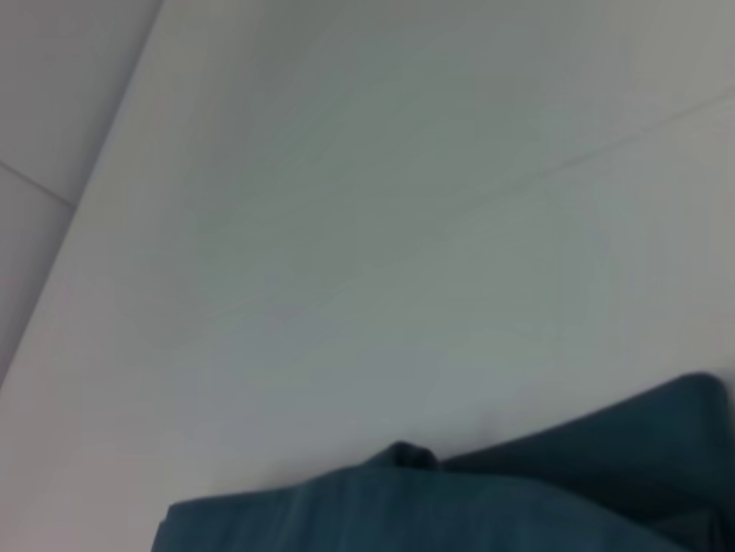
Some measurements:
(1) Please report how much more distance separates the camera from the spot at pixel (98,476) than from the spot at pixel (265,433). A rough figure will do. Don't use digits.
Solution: one hundred eleven millimetres
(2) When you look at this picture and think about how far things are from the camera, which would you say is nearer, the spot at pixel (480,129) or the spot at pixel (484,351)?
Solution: the spot at pixel (484,351)
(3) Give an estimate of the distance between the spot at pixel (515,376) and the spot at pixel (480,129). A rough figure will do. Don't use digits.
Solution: one hundred forty-four millimetres
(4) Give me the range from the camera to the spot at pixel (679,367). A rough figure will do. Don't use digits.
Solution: two hundred seventy-one millimetres
